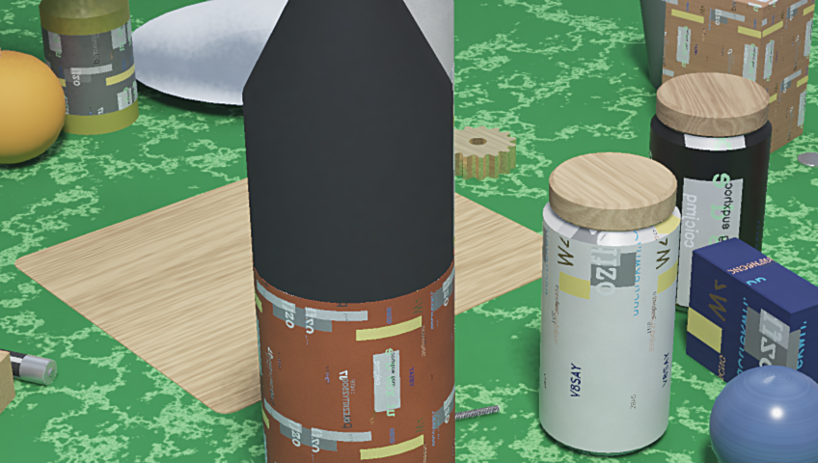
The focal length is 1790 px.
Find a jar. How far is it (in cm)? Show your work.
Pixel: (608, 302)
Edges: (602, 454), (614, 152)
Size in the image = sqrt((614 - 602)**2 + (454 - 152)**2) = 302 px
Actual size ~ 15.2 cm
Distance = focal length * actual size / size in the image = 1790 * 15.2 / 302 = 90.1 cm
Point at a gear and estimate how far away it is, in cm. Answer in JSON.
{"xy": [483, 152], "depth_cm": 120.0}
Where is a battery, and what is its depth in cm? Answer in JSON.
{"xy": [32, 367], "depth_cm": 97.3}
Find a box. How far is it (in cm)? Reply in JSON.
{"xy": [749, 313], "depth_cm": 93.5}
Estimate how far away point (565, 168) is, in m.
0.879
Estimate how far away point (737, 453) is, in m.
0.854
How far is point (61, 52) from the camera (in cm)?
125.4
